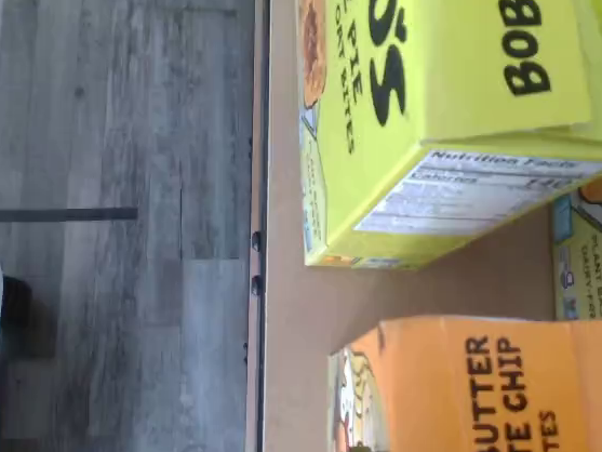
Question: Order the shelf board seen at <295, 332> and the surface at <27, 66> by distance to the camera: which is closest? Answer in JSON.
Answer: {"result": "shelf board seen at <295, 332>"}

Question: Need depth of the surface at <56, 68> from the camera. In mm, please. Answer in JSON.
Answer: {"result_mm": 1051}

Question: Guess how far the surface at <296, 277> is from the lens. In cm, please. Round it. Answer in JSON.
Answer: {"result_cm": 27}

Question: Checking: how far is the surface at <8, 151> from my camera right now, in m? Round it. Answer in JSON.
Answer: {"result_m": 1.01}

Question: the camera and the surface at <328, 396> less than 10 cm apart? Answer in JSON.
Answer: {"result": false}

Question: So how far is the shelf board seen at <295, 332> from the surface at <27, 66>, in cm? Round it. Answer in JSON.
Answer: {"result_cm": 94}

